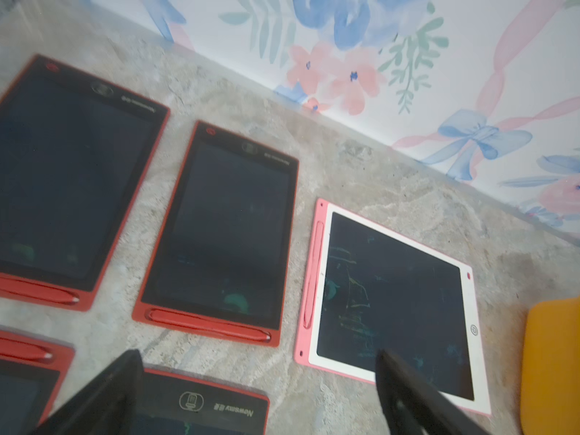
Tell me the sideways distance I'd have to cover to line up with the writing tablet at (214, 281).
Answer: left by 45 mm
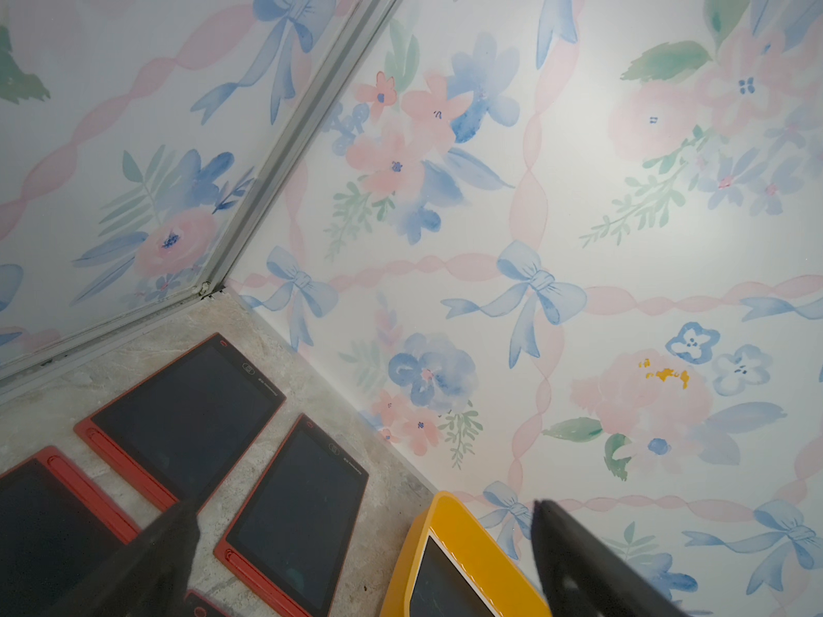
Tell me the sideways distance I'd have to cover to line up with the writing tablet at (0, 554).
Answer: left by 268 mm
